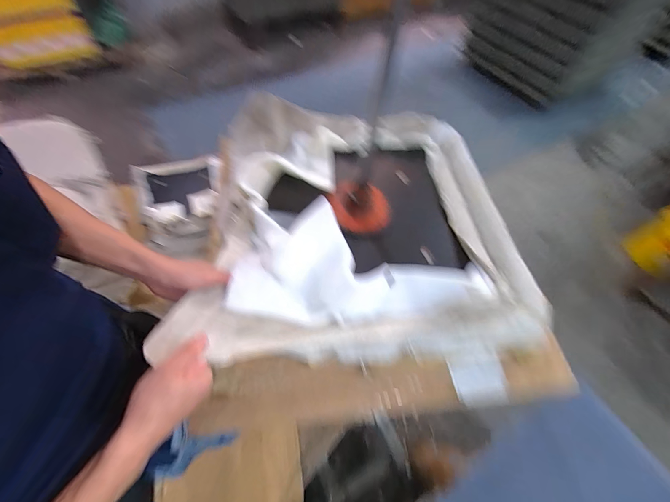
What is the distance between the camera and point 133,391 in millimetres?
300

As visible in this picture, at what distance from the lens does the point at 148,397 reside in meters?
0.29

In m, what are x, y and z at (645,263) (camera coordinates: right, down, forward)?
(2.172, 0.087, 1.988)

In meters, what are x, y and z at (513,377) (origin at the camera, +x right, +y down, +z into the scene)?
(0.341, 0.241, 0.543)

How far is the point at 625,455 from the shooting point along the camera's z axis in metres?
0.67

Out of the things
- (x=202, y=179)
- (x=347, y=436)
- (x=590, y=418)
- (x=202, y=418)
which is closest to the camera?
(x=202, y=418)

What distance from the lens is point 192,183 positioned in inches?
65.68

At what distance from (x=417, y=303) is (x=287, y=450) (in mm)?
1005

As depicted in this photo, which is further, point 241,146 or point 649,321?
point 649,321

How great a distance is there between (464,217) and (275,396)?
21.27 inches

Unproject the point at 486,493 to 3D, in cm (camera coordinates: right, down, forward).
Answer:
(38.9, 62.4, 73.1)

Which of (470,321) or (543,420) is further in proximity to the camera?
(543,420)

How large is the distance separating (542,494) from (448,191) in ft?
2.52

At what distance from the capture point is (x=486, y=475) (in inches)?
29.75

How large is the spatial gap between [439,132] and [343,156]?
0.26 meters

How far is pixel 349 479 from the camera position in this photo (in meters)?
1.28

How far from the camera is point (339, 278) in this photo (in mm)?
485

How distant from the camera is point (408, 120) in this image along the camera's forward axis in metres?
0.74

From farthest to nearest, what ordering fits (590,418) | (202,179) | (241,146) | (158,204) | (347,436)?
(202,179), (158,204), (347,436), (590,418), (241,146)

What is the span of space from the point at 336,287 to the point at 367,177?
0.37 meters

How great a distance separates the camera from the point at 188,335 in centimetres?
36.3

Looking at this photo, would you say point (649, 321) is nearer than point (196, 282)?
No

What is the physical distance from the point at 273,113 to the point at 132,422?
63.7cm
